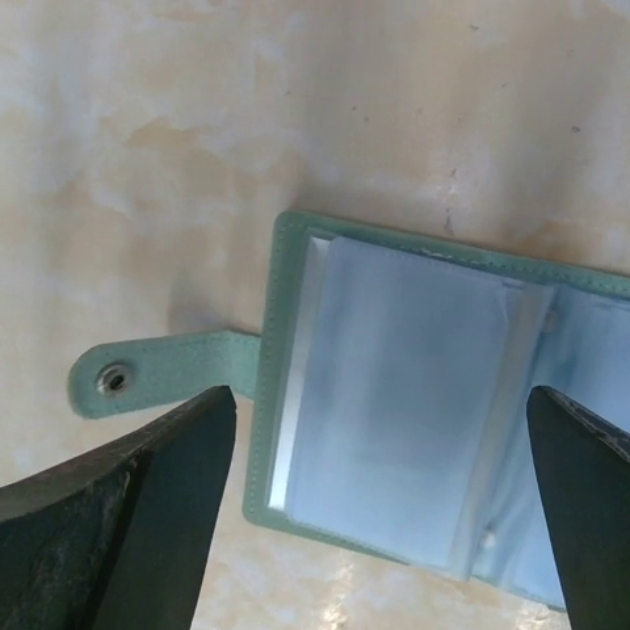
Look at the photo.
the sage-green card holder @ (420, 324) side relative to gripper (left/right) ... right
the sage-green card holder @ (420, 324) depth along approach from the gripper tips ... 22 millimeters
